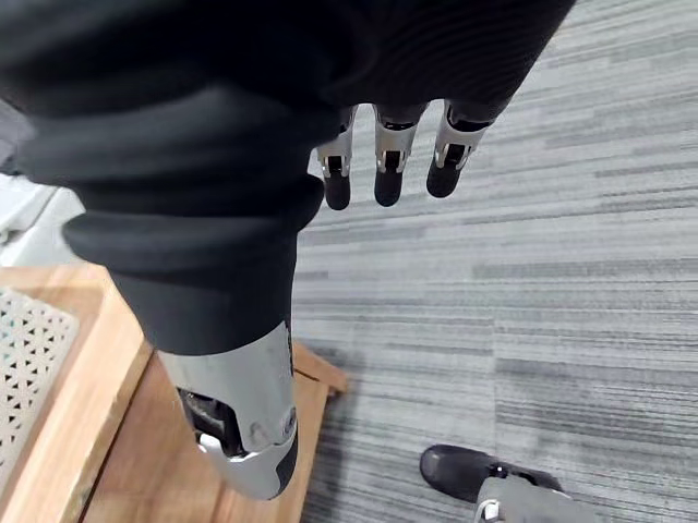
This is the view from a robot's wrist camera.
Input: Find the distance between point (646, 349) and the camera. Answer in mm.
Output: Roughly 538 millimeters.
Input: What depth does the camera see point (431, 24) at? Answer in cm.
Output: Looks like 8.7 centimeters.
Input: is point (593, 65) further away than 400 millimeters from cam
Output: yes
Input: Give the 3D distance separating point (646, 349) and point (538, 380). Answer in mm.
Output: Around 176 millimeters, point to point.
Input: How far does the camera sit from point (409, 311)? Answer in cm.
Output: 70.7 centimeters, roughly.
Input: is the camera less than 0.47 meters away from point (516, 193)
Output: no
